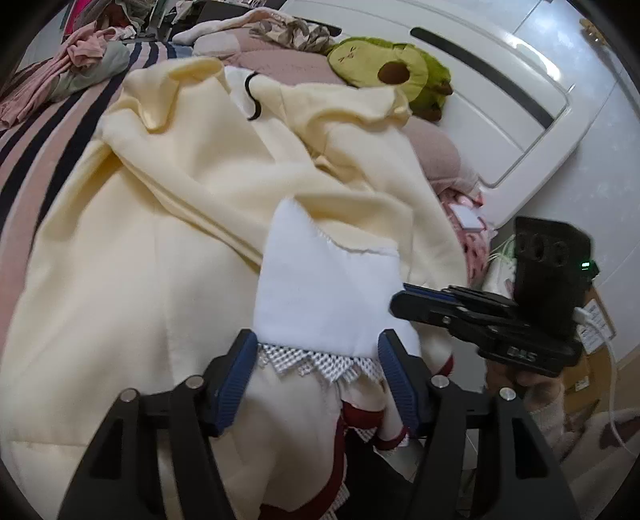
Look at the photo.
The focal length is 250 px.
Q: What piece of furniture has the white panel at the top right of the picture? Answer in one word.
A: Bed
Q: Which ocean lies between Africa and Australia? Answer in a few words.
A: The Indian Ocean
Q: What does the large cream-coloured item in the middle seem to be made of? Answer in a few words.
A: Soft woven fabric
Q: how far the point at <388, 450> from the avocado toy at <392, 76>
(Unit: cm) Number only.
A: 70.6
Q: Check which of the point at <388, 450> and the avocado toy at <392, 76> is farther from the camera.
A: avocado toy at <392, 76>
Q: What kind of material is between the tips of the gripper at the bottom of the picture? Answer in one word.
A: Fabric
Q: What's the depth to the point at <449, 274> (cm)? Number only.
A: 25.9
